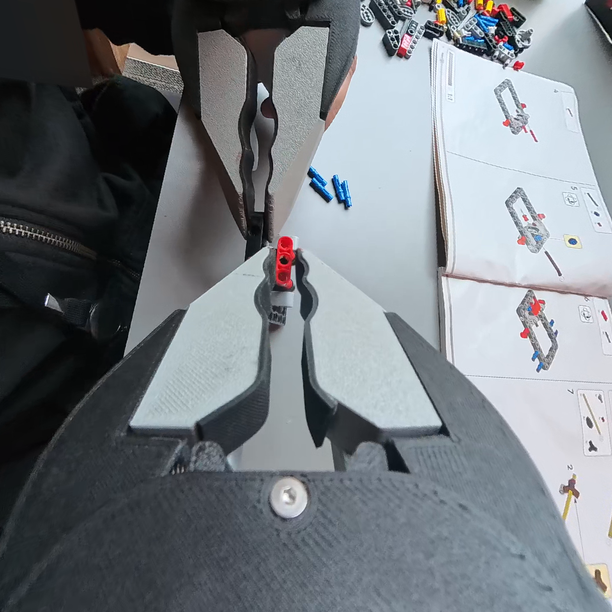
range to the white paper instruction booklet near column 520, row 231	314 mm
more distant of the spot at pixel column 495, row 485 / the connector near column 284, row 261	The connector near column 284, row 261
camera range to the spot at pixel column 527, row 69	364 mm
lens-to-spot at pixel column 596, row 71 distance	399 mm
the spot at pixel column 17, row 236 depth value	158 mm
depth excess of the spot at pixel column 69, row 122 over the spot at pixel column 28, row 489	150 mm
